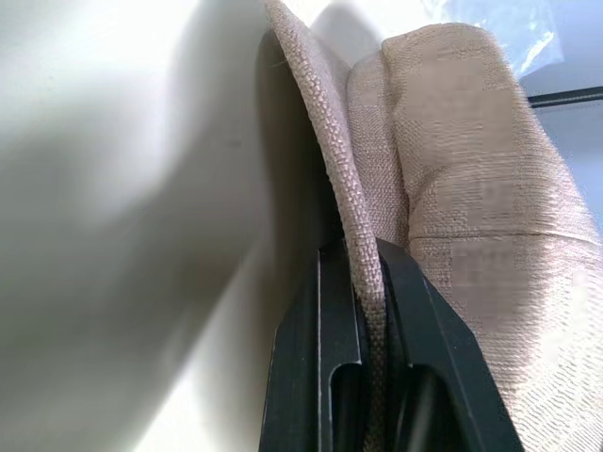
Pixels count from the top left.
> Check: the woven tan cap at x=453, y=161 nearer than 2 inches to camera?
No
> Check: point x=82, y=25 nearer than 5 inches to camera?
Yes
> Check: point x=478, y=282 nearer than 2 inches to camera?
No
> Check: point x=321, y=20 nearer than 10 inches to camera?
Yes
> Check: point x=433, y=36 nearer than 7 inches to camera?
Yes
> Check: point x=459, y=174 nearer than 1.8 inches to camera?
No
